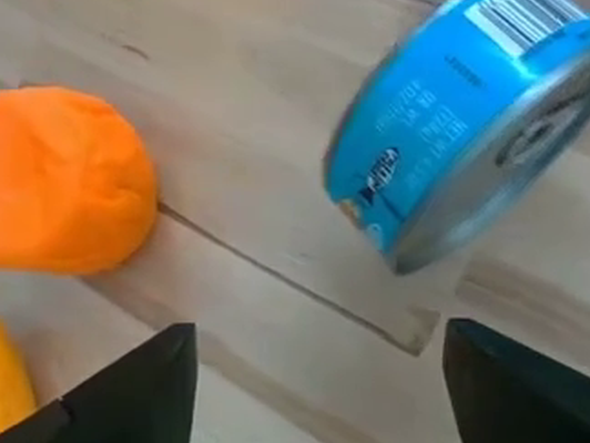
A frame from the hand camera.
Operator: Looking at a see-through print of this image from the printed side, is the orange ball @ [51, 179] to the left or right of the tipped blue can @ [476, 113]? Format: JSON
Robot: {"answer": "left"}
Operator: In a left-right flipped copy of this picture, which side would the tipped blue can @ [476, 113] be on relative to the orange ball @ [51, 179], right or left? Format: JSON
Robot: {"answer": "left"}
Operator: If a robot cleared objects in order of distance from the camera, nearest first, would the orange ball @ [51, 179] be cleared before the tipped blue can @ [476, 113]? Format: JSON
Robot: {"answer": "no"}
